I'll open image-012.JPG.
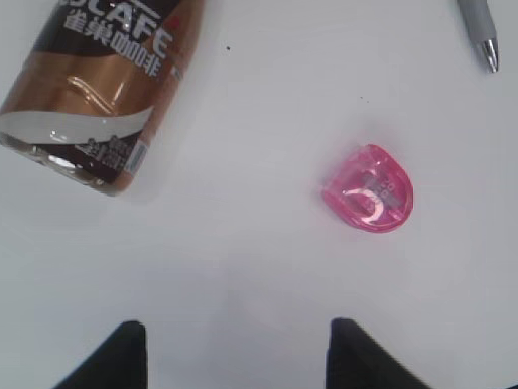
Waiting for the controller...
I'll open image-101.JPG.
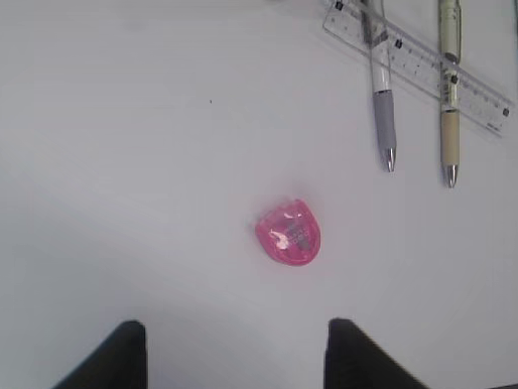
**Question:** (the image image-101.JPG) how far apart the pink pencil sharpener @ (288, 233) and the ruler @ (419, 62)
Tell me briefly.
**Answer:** Estimated: 15.8 cm.

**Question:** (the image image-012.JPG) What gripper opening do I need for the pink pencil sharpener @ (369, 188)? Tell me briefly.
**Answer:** 3.8 cm

